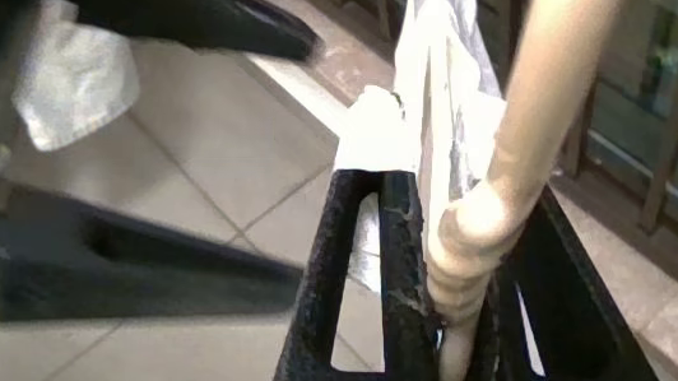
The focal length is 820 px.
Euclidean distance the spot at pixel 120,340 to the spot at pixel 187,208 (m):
0.276
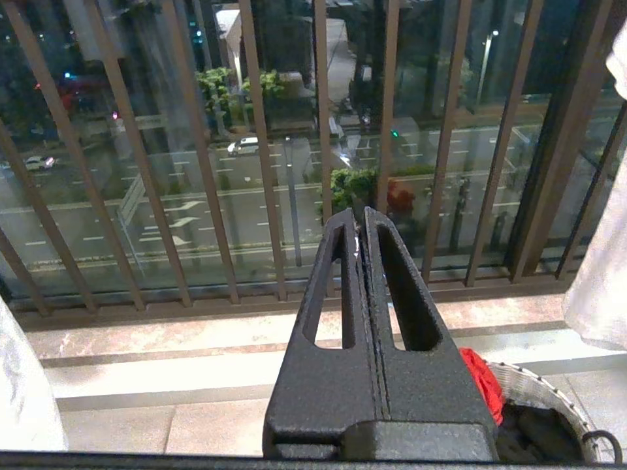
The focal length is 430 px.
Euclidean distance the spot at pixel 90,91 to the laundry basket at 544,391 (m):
1.137
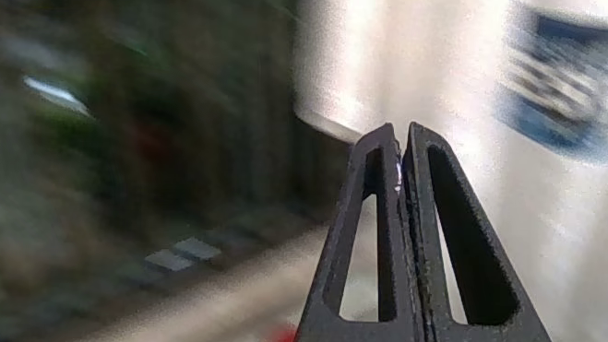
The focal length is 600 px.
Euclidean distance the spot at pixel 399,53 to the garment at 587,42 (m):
0.193
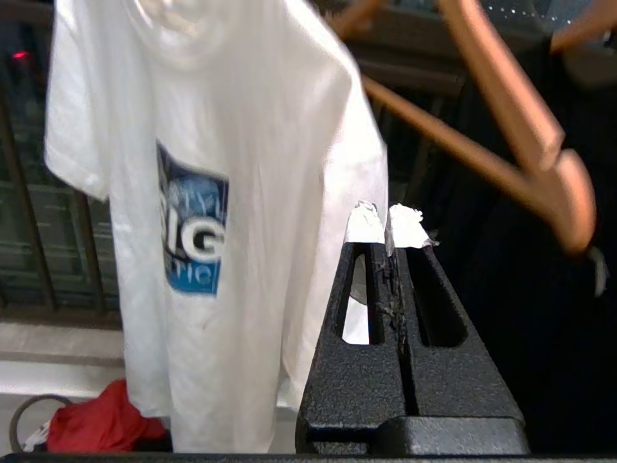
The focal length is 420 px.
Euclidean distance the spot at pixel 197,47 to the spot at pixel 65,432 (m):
0.877
